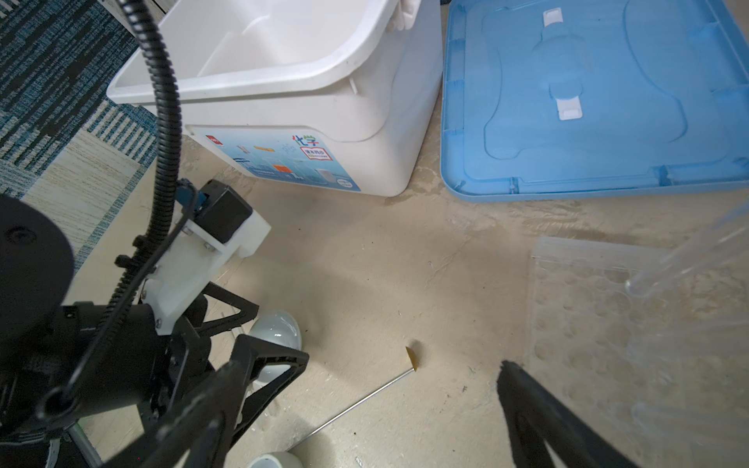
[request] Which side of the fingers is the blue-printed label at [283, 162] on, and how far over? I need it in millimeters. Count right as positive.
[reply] -93
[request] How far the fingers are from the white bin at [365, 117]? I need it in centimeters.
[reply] 16
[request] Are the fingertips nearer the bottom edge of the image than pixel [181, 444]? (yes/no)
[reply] No
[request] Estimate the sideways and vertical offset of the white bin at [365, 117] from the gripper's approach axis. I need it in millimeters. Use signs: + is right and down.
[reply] -1, -70
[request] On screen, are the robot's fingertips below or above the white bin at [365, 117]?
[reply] Below
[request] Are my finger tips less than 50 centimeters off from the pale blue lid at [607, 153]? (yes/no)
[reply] Yes
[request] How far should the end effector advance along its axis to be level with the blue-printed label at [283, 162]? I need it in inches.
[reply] 9
